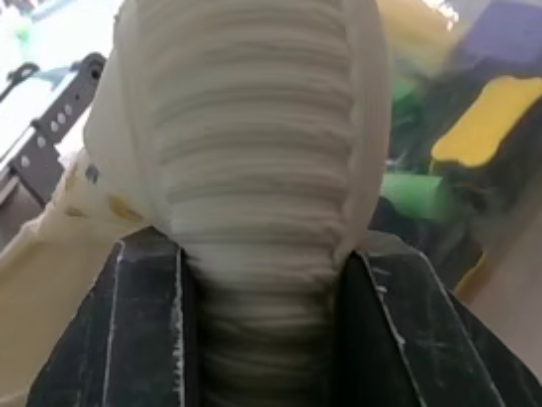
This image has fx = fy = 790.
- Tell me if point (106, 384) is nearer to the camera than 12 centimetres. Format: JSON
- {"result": true}
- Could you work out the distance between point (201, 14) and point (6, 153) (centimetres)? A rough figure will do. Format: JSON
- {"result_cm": 51}
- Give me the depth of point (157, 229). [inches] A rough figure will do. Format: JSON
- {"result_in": 3}
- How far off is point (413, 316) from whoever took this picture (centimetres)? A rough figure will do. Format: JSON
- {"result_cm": 7}
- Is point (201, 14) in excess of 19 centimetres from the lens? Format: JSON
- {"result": false}
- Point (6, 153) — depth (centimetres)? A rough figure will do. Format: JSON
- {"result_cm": 56}
